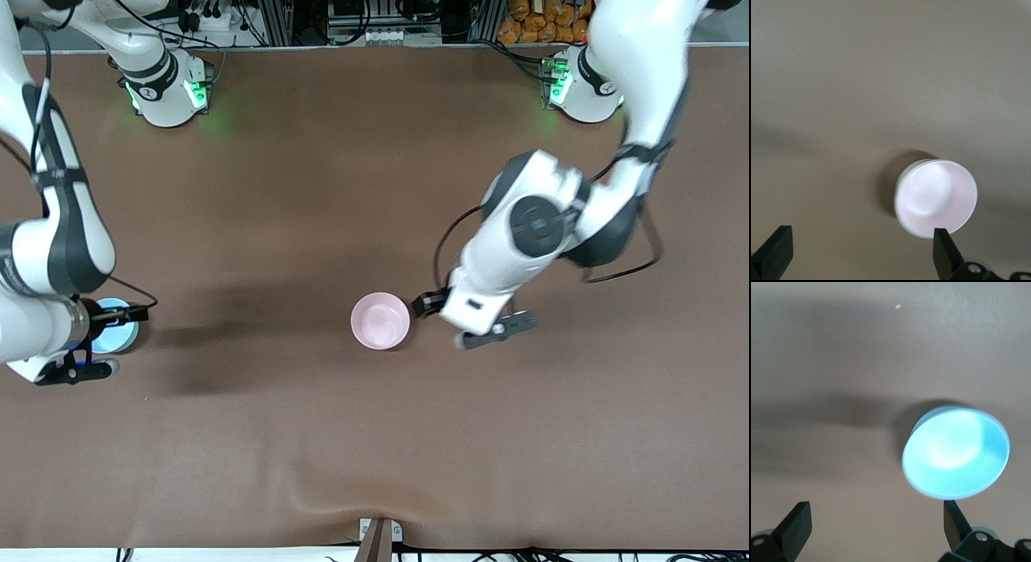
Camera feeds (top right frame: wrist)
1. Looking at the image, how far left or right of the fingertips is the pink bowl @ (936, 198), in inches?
right: 3.8 in
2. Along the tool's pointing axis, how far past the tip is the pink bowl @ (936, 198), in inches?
around 7.5 in
